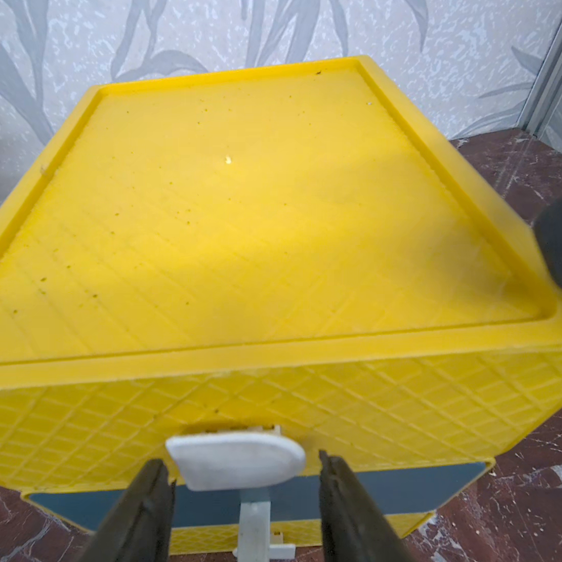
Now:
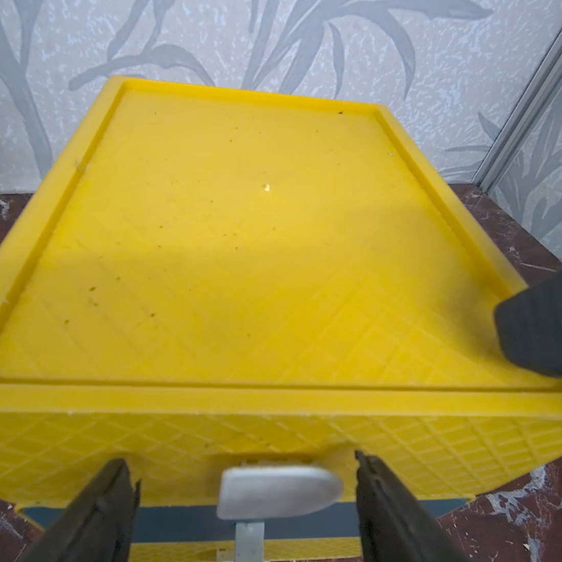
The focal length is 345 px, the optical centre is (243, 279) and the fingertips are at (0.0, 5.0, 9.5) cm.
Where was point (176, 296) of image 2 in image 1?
[122, 274]
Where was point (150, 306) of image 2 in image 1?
[94, 288]
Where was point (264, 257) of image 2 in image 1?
[216, 224]
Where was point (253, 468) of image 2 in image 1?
[196, 435]
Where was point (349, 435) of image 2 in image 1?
[296, 393]
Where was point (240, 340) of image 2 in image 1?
[177, 309]
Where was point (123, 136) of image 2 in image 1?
[94, 137]
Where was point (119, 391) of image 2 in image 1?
[49, 364]
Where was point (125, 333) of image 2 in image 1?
[68, 314]
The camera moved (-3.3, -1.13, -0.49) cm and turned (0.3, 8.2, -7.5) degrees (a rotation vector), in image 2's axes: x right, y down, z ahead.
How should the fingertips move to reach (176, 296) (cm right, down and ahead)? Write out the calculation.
Same point in image 1: (122, 274)
Lens distortion: small
With the camera's turn undone = (122, 274) rotated by (-0.3, -8.2, 7.5) degrees = (65, 255)
Parallax in x = 65 - 176 = -111 px
Pixels from centre = 65 - 243 = -178 px
Depth = (focal length * move right - pixels from centre * move ahead) / parallax = (345 * (-3.3) - (-178) * (-0.49)) / (-111) = (-1138.5 - 87.22) / (-111) = -1225.72 / (-111) = 11.0 cm
Right of the camera = (x - centre x) * depth / focal length = (176 - 243) * 11.0 / 345 = -2.1 cm
Down from the camera = (y - centre y) * depth / focal length = (296 - 279) * 11.0 / 345 = 0.5 cm
From the fingertips = (right, down, depth) - fingertips = (-2.1, 0.5, 11.0) - (0.0, 5.0, 9.5) = (-2.1, -4.5, 1.5) cm
Between the fingers? no
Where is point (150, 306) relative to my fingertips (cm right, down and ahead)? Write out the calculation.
Same point in image 1: (94, 288)
Lens distortion: small
With the camera's turn undone = (94, 288) rotated by (-0.3, -8.2, 7.5) degrees = (31, 266)
Parallax in x = 31 - 150 = -119 px
Pixels from centre = 31 - 243 = -212 px
Depth = (focal length * move right - pixels from centre * move ahead) / parallax = (345 * (-3.3) - (-212) * (-0.49)) / (-119) = (-1138.5 - 103.88) / (-119) = -1242.38 / (-119) = 10.4 cm
Right of the camera = (x - centre x) * depth / focal length = (150 - 243) * 10.4 / 345 = -2.8 cm
Down from the camera = (y - centre y) * depth / focal length = (306 - 279) * 10.4 / 345 = 0.8 cm
From the fingertips = (right, down, depth) - fingertips = (-2.8, 0.8, 10.4) - (0.0, 5.0, 9.5) = (-2.8, -4.2, 0.9) cm
Between the fingers? no
